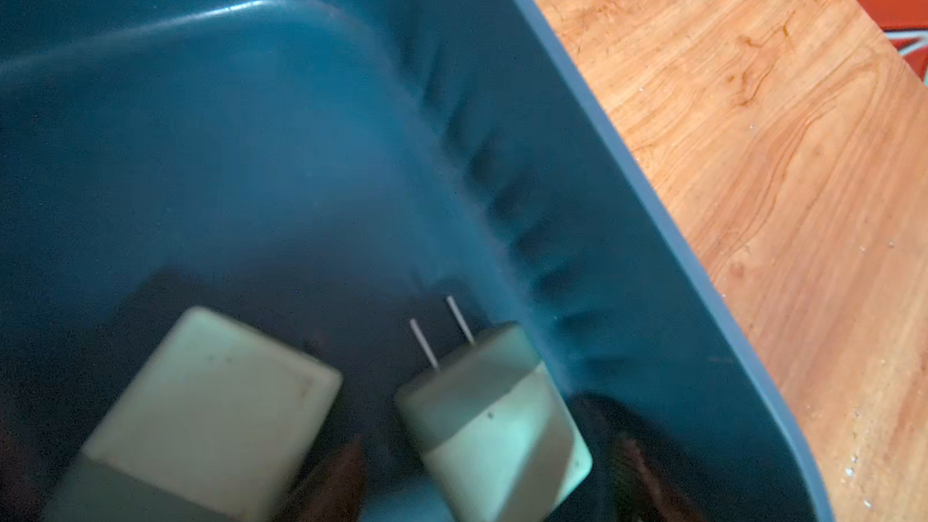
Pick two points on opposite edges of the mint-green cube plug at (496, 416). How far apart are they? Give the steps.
Physical span ≈ 4.0 cm
Opposite edges: (421, 459), (554, 384)
Span in pixels = √((554 − 421)² + (459 − 384)²) = 153 px
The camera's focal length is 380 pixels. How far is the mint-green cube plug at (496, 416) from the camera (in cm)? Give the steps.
Depth = focal length × physical span / span in pixels = 380 × 4.0 / 153 = 9.9 cm
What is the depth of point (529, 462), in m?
0.10
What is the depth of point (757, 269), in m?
0.19
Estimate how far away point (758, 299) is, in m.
0.18
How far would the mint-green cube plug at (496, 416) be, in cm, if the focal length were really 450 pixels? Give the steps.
Depth = focal length × physical span / span in pixels = 450 × 4.0 / 153 = 11.8 cm
